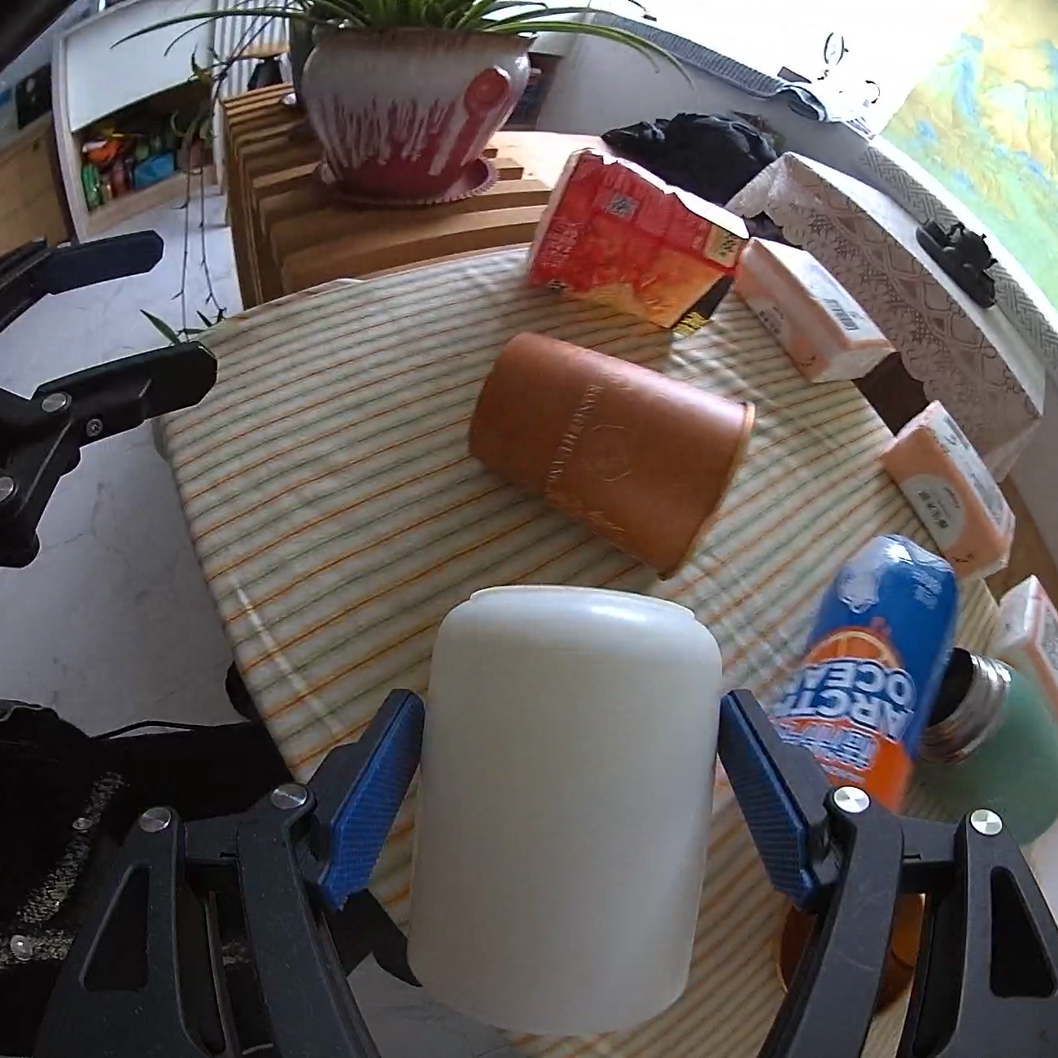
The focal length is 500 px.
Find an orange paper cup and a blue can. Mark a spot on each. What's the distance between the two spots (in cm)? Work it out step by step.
Orange paper cup: at (607, 456), depth ≈ 15.3 cm
Blue can: at (867, 676), depth ≈ 14.7 cm
Offset in the image plane ≈ 11.5 cm
Depth offset = 15.3 - 14.7 = 0.6 cm
Total distance = √(offset in the image plane² + depth offset²) = √(11.5² + 0.6²) = 11.5 cm
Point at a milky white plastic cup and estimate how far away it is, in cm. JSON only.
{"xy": [566, 806], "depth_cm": 8.5}
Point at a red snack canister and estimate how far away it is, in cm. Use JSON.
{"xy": [631, 237], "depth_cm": 19.7}
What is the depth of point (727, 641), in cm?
20.1
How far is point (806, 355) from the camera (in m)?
0.288
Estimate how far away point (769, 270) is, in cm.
28.4
